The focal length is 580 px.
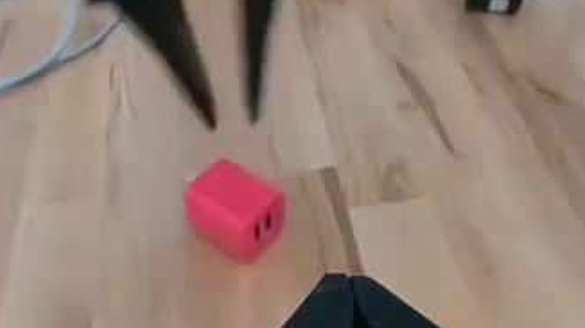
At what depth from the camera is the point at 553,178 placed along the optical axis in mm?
330

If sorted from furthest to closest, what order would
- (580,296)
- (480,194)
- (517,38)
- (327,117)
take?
(517,38), (327,117), (480,194), (580,296)

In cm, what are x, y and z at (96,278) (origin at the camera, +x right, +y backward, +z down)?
(-9.9, -29.1, 5.8)

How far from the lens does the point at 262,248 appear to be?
0.974 ft

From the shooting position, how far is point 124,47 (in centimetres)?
42.8

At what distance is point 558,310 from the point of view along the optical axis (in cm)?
27.1

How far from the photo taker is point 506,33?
0.429 meters

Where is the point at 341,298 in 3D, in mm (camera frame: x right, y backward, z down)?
(8, -92, 22)

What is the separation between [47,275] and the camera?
29.4 centimetres

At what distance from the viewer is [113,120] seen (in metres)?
0.373

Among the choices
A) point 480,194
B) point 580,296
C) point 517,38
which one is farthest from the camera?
point 517,38

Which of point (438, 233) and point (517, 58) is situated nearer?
point (438, 233)

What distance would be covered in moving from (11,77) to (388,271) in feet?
0.937

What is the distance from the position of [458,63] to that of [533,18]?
8.6 centimetres

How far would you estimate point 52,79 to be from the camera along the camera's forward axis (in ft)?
1.324

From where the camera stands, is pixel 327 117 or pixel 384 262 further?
pixel 327 117

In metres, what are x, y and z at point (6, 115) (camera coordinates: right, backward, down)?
(-0.185, -0.380, -0.031)

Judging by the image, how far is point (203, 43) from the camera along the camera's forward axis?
427 millimetres

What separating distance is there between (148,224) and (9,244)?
73 millimetres

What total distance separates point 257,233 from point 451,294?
0.327 ft

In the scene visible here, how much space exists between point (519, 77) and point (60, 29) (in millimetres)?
333

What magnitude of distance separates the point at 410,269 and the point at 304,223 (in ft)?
0.201
